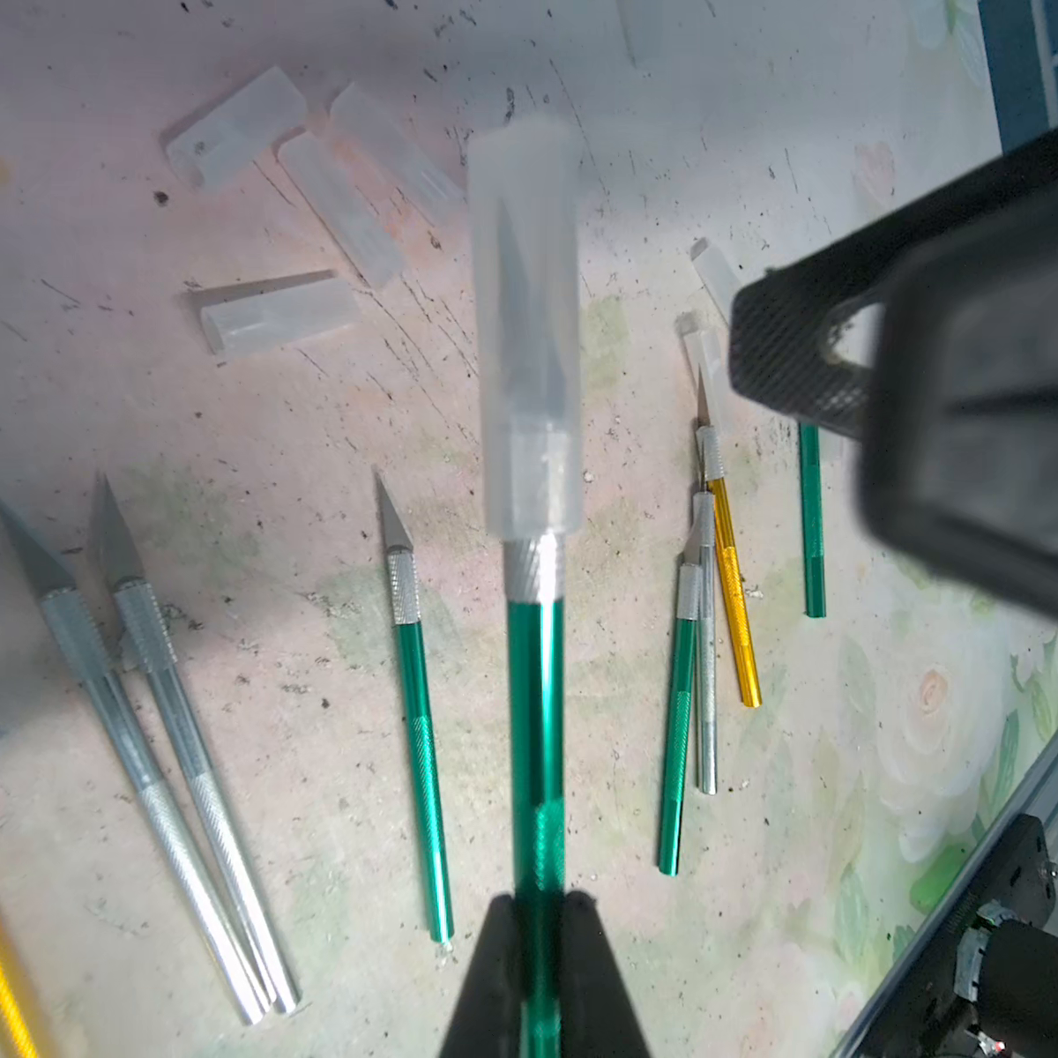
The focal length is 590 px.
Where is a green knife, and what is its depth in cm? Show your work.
Position in the image: (397, 545)
Opposite edges: (393, 506), (444, 943)
Span in the image = √((444 - 393)² + (943 - 506)²) = 440 px
Real span ≈ 12.6 cm
Depth = focal length × real span / span in the image = 590 × 12.6 / 440 = 16.9 cm
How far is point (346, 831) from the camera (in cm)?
17.4
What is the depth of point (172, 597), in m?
0.151
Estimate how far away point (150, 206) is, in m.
0.147
